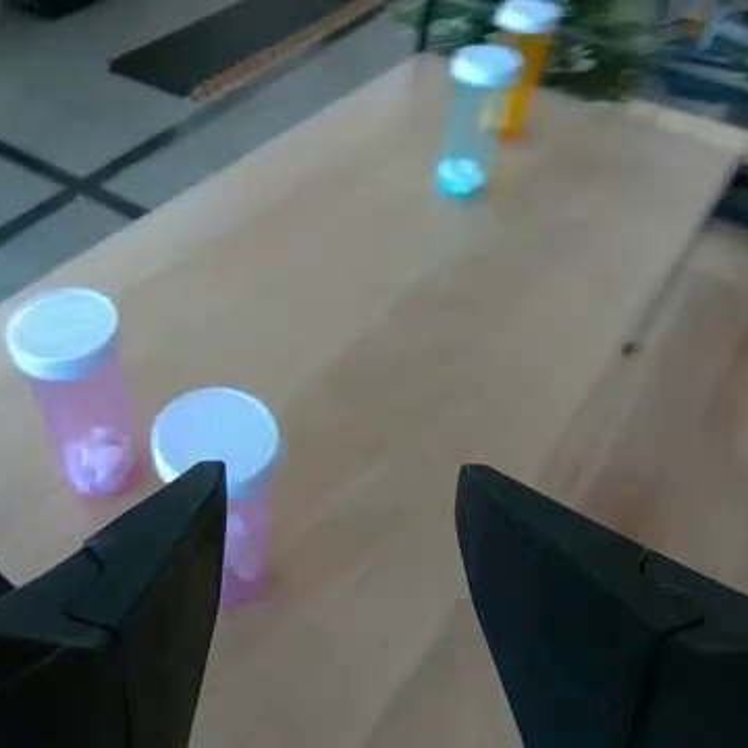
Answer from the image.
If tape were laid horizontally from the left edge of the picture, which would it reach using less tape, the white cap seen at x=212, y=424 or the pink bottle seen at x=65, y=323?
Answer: the pink bottle
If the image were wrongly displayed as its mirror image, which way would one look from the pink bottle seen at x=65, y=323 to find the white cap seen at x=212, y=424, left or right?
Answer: left
